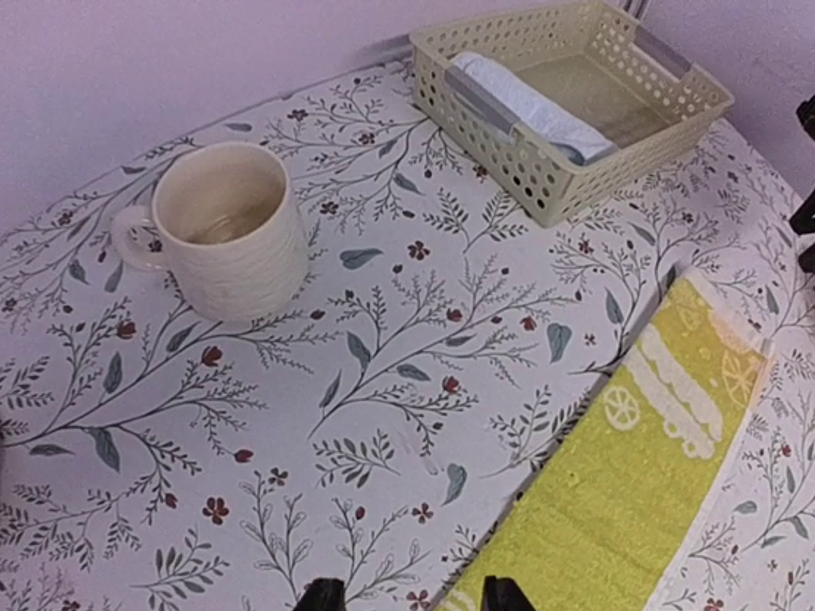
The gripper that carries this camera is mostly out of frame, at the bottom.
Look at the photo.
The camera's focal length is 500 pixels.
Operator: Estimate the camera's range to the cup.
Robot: Its depth is about 34.1 cm.
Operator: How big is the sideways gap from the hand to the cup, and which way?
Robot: Should be 14.1 cm left.
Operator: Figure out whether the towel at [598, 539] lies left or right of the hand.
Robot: Right, I think.
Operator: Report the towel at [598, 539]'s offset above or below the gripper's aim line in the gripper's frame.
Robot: Shift 15.3 cm down.
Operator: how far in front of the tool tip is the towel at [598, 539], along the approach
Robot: About 14.9 cm, forward only.
